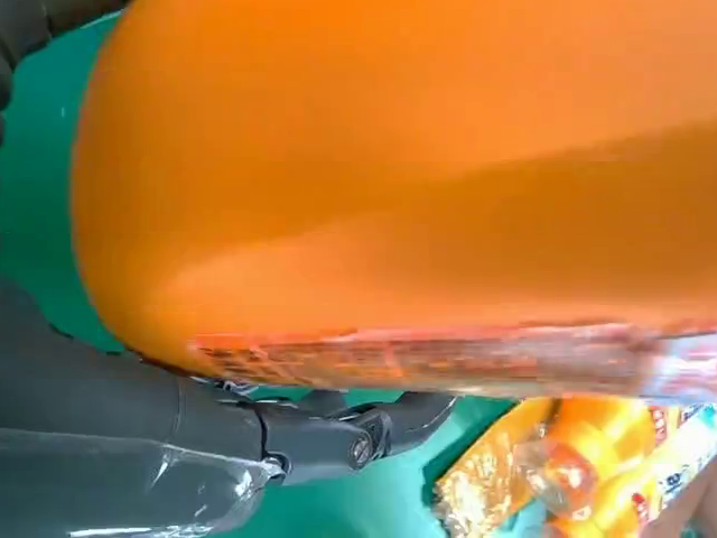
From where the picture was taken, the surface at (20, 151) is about 0.162 metres away.
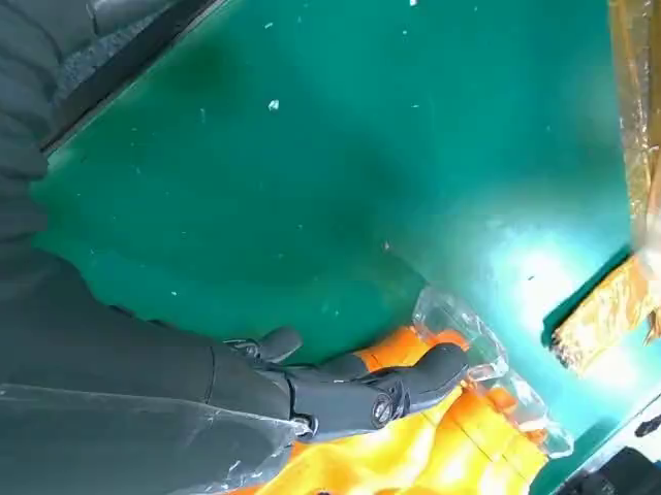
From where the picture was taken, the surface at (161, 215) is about 0.172 metres away.
